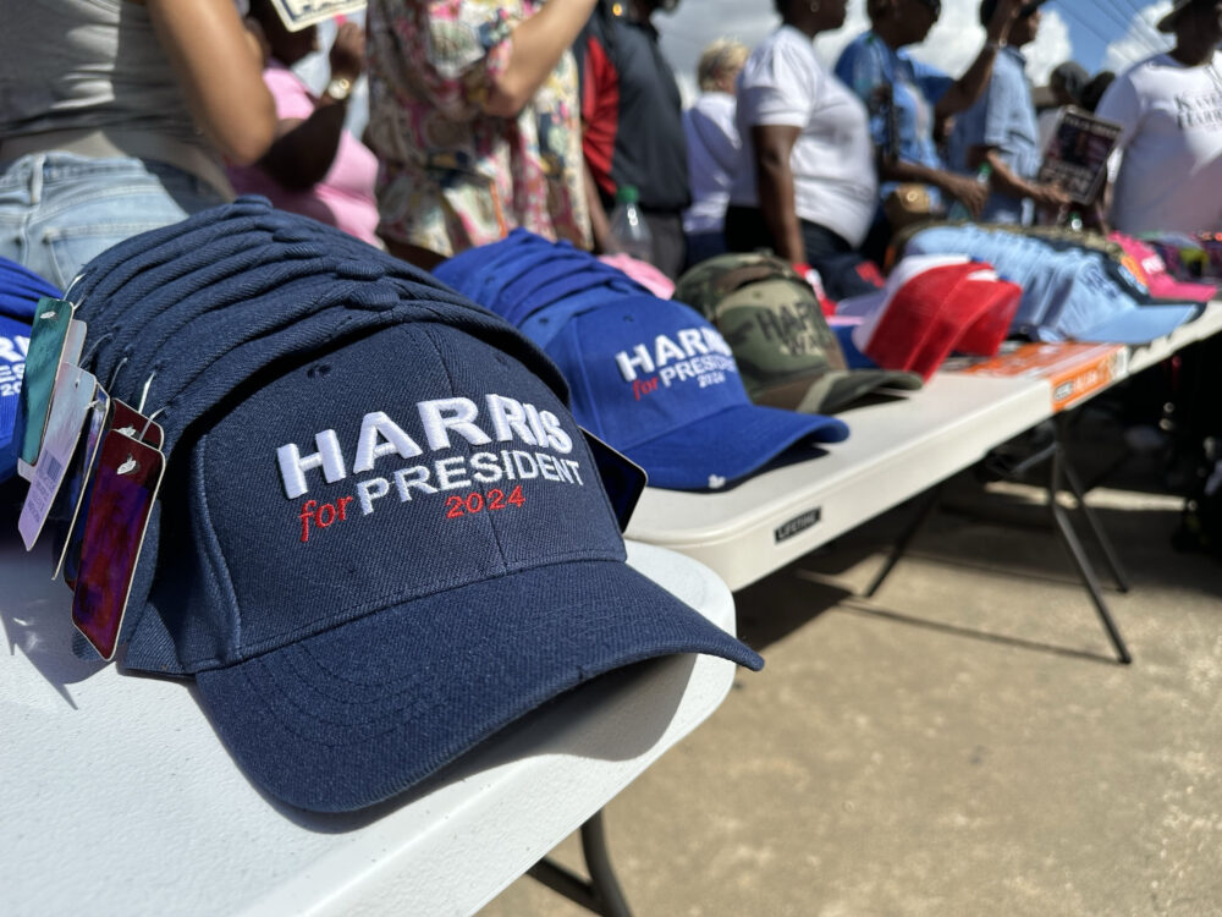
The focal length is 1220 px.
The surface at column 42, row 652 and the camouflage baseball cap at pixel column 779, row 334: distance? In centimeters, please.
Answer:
68.0 cm
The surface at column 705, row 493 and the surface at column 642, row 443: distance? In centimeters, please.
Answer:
7.4 cm
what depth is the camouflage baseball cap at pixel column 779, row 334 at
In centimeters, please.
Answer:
109.8 cm
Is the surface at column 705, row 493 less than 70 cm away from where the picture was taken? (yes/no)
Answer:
no
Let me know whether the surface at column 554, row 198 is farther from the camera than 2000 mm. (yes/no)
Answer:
no
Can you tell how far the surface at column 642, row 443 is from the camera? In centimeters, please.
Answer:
90.3 cm
